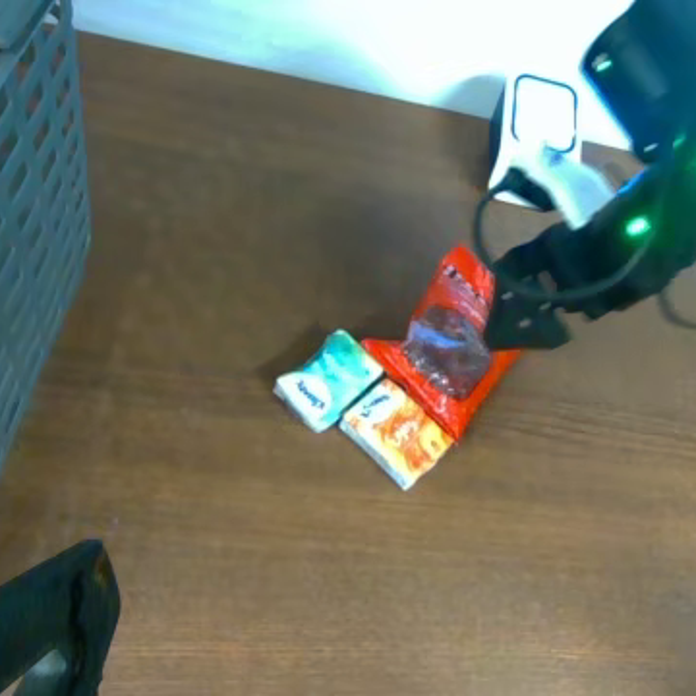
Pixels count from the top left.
Relative to the jaws, the side-to-side position of the red bag at pixel 441,364 is 10 millimeters right.
